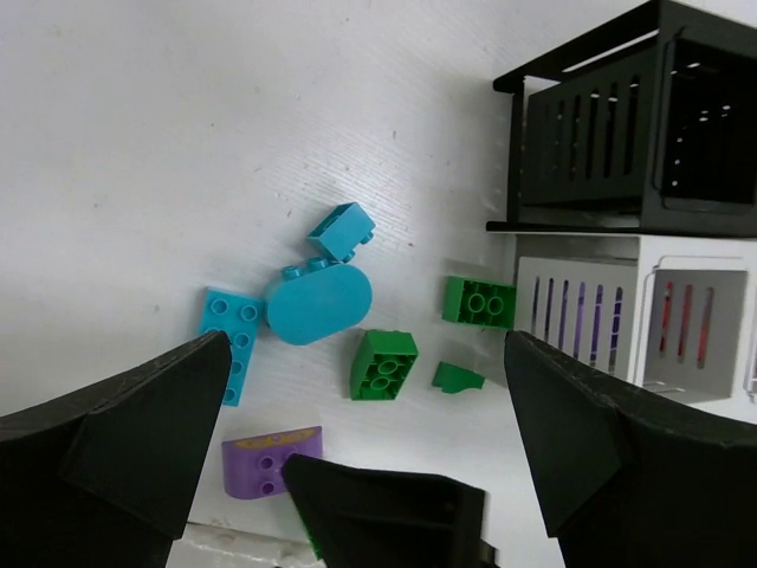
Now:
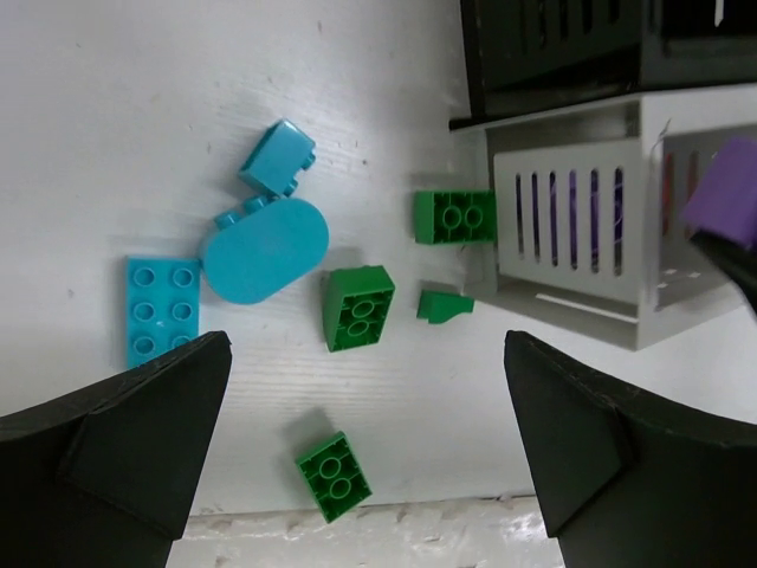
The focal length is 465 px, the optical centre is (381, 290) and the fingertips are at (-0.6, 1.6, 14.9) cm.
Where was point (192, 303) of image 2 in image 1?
[250, 335]
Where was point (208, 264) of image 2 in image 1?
[271, 306]
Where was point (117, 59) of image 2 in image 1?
[236, 136]
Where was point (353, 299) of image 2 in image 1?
[381, 357]
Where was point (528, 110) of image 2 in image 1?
[553, 226]
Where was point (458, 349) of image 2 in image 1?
[462, 422]
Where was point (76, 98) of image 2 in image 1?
[200, 160]
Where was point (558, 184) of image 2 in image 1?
[570, 291]
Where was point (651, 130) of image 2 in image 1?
[646, 263]
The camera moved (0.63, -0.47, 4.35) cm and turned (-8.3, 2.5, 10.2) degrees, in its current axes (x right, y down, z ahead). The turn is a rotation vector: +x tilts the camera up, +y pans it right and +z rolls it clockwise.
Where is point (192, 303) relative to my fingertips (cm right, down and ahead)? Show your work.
In image 1: (250, 335)
Lens distortion: small
With the camera's turn undone = (250, 335) rotated by (8.3, -2.5, -10.2) degrees = (233, 292)
Shift in x = 233 − 192 = 41 px
Pixels from centre = 233 − 381 = -148 px
Depth = (focal length × move right − pixels from centre × move ahead) ÷ shift = (465 × 0.63 − (-148) × 4.35) ÷ 41 = (292.95 − (-643.8)) ÷ 41 = 936.75 ÷ 41 = 22.8 cm
Right of the camera = (x − centre x) × depth ÷ focal length = (192 − 381) × 22.8 ÷ 465 = -9.3 cm
Down from the camera = (y − centre y) × depth ÷ focal length = (303 − 290) × 22.8 ÷ 465 = 0.6 cm
From the fingertips = (right, down, depth) − fingertips = (-9.3, 0.6, 22.8) − (-0.6, 1.6, 14.9) = (-8.7, -1.0, 7.9) cm
Between the fingers? no
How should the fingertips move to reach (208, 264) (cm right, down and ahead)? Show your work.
In image 1: (271, 306)
Lens distortion: small
With the camera's turn undone = (271, 306) rotated by (8.3, -2.5, -10.2) degrees = (248, 260)
Shift in x = 248 − 208 = 40 px
Pixels from centre = 248 − 381 = -133 px
Depth = (focal length × move right − pixels from centre × move ahead) ÷ shift = (465 × 0.63 − (-133) × 4.35) ÷ 40 = (292.95 − (-578.55)) ÷ 40 = 871.5 ÷ 40 = 21.8 cm
Right of the camera = (x − centre x) × depth ÷ focal length = (208 − 381) × 21.8 ÷ 465 = -8.1 cm
Down from the camera = (y − centre y) × depth ÷ focal length = (264 − 290) × 21.8 ÷ 465 = -1.2 cm
From the fingertips = (right, down, depth) − fingertips = (-8.1, -1.2, 21.8) − (-0.6, 1.6, 14.9) = (-7.5, -2.8, 6.9) cm
Between the fingers? no
